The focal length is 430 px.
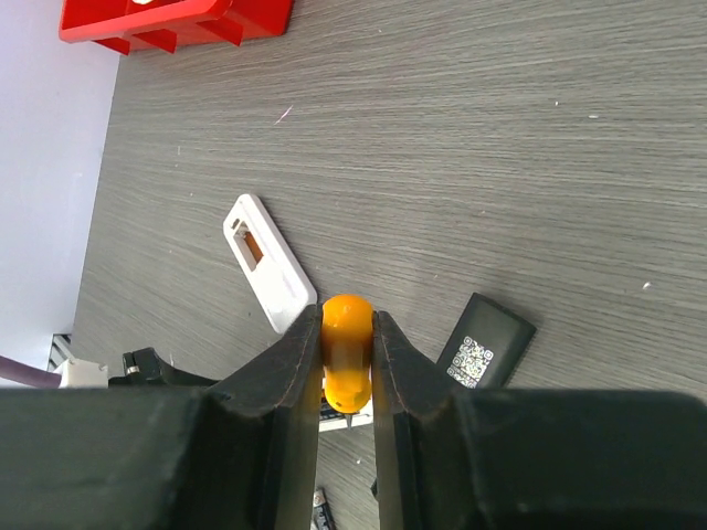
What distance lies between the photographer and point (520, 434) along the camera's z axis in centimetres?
3.1

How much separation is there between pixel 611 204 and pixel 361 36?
0.225 meters

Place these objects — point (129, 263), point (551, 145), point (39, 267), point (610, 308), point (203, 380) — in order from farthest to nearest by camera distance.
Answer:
point (39, 267), point (129, 263), point (203, 380), point (551, 145), point (610, 308)

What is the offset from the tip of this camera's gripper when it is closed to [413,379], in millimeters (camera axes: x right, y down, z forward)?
(14, 4, -66)

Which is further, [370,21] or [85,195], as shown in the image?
[85,195]

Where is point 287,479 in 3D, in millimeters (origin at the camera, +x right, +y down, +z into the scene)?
(-10, 31, 62)

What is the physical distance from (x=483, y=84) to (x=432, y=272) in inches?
4.75

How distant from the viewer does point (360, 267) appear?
31.6 centimetres

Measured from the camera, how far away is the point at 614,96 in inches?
8.60

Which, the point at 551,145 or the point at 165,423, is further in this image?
the point at 551,145

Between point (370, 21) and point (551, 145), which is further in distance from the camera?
point (370, 21)

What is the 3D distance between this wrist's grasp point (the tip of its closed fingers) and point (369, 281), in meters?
0.161

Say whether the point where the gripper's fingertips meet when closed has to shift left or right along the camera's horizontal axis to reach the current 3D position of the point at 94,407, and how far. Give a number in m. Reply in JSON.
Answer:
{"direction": "left", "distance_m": 0.017}

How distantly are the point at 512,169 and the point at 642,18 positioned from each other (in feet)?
0.305

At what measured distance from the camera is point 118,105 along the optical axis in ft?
2.086

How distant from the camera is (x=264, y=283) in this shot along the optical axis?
0.352m

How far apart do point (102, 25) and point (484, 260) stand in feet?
1.645

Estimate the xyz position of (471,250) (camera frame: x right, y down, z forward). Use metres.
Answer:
(0.070, -0.009, 0.262)

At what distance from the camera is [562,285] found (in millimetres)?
227

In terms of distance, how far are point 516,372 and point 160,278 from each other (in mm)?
420

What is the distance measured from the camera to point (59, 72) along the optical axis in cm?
64.5

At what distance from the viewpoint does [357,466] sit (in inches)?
11.92

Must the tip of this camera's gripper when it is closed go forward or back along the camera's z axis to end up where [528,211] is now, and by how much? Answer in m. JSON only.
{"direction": "forward", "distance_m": 0.093}

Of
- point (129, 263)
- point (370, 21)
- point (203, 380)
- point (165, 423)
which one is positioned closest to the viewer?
point (165, 423)

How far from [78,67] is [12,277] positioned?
1.122ft

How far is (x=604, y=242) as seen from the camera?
216mm

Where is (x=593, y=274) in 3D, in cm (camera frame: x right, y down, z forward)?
(12.1, 0.5, 21.8)
